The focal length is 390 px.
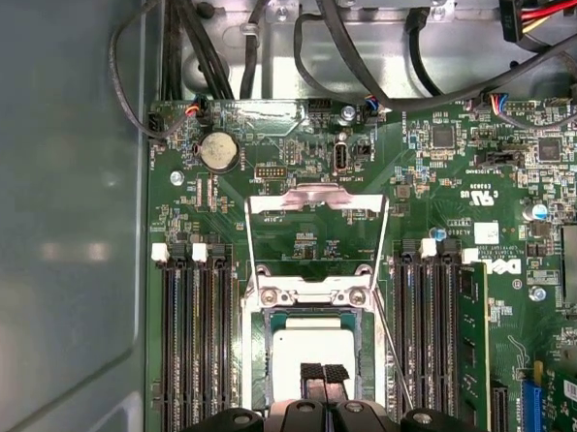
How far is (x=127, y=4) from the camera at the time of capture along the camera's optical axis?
7.58 inches

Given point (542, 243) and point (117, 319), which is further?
point (542, 243)

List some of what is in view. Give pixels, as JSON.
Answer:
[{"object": "cpu cover", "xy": [315, 200]}]

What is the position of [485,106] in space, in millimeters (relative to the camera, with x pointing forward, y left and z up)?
(201, -104, 58)

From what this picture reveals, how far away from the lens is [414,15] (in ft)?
0.719

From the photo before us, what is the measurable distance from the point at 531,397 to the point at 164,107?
24.8 cm

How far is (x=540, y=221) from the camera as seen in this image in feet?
0.670

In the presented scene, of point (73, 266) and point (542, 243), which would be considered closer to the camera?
point (73, 266)

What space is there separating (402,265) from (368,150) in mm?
63

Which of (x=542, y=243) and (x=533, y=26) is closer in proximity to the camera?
(x=533, y=26)

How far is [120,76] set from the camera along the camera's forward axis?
18.8 cm

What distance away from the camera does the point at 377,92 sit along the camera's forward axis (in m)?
0.182

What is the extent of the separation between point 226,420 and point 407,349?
0.134 meters

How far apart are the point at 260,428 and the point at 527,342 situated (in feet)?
0.567

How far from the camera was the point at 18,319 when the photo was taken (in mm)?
119

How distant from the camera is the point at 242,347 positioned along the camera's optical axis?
204 millimetres

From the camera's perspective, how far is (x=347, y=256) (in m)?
0.207

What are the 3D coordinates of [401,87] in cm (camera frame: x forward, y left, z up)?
(22.5, -6.7, 7.6)
